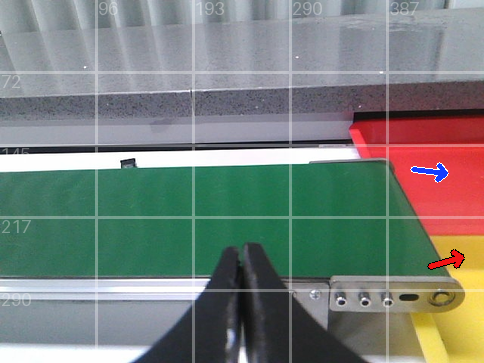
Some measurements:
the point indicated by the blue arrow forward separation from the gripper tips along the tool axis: 33.1 cm.
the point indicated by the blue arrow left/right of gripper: Right.
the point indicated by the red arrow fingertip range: 28.1 cm.
